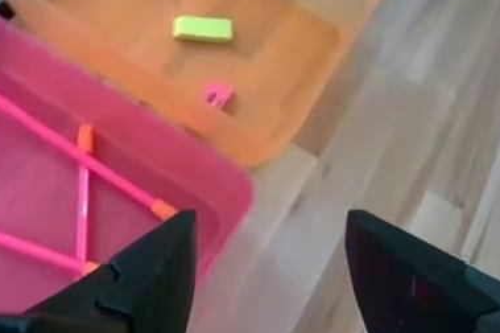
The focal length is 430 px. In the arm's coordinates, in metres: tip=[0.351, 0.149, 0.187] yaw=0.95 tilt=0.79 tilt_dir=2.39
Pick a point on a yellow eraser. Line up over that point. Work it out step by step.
Yellow eraser: pixel (202, 28)
Spot straight below the gripper: (218, 309)
Error right in the image ≈ -0.020 m
Error up in the image ≈ 0.223 m
Image right, in the arm's axes = (cos(yaw), sin(yaw)) = (cos(0.95), sin(0.95)) = (0.582, 0.813)
Image up, in the arm's axes = (-sin(yaw), cos(yaw)) = (-0.813, 0.582)
Move = error right × image right + error up × image up = -0.020 × (0.582, 0.813) + 0.223 × (-0.813, 0.582) = (-0.193, 0.114) m
Goal = tip + move = (0.351, 0.149) + (-0.193, 0.114) = (0.158, 0.263) m
Distance to move = √((-0.193)² + 0.114²) = 0.224 m
Lined up to begin with (within 0.02 m)? 0.224 ≥ 0.02, so no
